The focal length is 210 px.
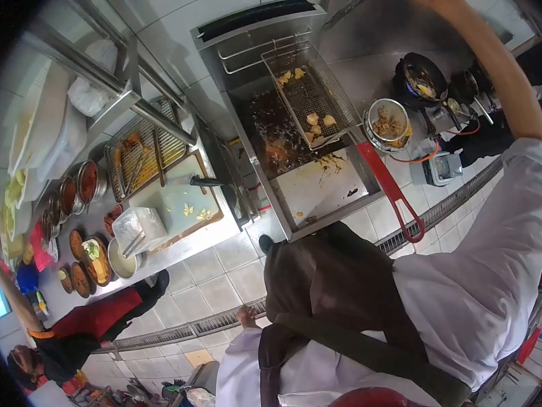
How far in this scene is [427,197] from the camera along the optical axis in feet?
4.855

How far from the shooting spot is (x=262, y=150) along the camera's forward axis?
0.814 metres

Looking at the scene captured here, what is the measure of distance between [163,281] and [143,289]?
0.787ft

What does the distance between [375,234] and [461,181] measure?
3.986 ft

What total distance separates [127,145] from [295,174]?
28.15 inches

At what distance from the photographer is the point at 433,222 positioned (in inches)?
59.29

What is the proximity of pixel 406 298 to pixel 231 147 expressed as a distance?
4.777ft

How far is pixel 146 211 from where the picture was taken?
0.635 meters

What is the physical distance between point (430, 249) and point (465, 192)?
0.800m

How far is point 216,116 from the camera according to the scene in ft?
3.588

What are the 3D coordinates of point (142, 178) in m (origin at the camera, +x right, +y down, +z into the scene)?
(-0.516, -0.102, 0.719)

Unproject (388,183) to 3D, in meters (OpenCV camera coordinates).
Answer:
(0.228, -0.042, 0.361)

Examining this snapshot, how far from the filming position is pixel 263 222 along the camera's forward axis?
5.192 ft

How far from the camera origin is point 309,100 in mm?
642

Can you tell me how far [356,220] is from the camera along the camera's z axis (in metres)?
1.484

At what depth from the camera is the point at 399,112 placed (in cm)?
76.2

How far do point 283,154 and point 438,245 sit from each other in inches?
68.70

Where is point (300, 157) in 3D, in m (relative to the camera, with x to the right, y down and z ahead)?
(0.114, -0.182, 0.795)
